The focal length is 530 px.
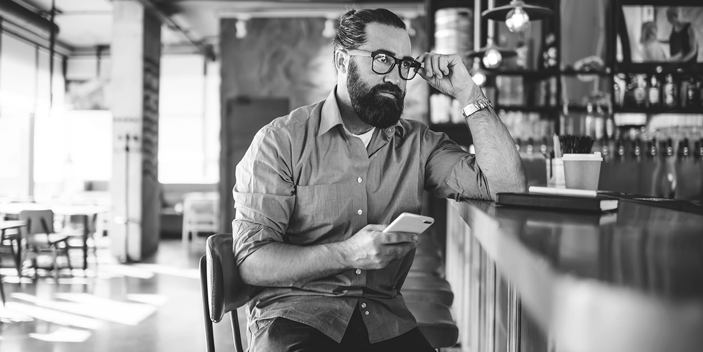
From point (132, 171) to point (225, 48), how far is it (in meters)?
2.18

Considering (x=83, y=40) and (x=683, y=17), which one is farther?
(x=83, y=40)

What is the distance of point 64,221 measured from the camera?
21.0ft

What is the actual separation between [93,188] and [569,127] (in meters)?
8.81

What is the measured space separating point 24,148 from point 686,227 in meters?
5.66

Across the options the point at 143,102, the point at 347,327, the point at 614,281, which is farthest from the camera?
the point at 143,102

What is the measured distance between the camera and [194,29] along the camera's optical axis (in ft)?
28.4

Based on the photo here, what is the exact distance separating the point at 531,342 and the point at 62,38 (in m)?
10.0

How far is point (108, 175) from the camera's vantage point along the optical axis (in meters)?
10.4

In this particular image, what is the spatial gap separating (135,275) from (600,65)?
5.29 meters

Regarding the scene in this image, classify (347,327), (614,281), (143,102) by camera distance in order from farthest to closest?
(143,102)
(347,327)
(614,281)

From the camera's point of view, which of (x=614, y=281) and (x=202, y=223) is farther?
(x=202, y=223)

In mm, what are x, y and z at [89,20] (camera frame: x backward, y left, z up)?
(-8234, 4043, 2397)

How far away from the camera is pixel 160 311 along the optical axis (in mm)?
4516

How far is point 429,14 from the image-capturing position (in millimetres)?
4648

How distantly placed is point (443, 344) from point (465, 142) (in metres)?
3.00

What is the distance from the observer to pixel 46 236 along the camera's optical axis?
545 centimetres

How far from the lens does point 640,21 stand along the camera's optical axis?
470cm

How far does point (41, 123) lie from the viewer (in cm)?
580

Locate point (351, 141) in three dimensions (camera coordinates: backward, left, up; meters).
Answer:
(-1.70, 0.00, 0.11)

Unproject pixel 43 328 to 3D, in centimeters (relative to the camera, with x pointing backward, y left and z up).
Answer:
(-402, 233, -115)

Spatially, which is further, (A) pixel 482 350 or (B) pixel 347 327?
(A) pixel 482 350

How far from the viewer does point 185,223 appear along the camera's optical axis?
28.1 feet
